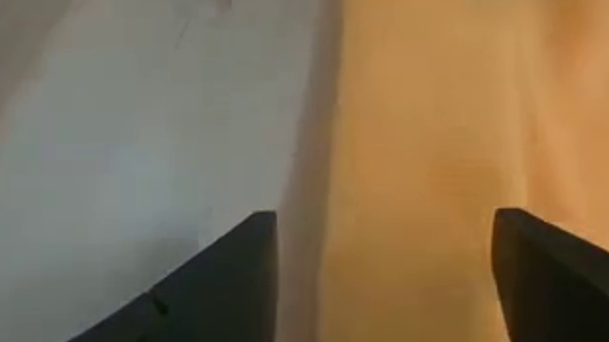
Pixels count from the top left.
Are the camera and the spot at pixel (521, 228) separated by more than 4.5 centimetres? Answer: yes
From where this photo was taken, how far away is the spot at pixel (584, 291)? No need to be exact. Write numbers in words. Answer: eight centimetres
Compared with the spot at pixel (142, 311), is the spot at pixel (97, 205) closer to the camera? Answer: no
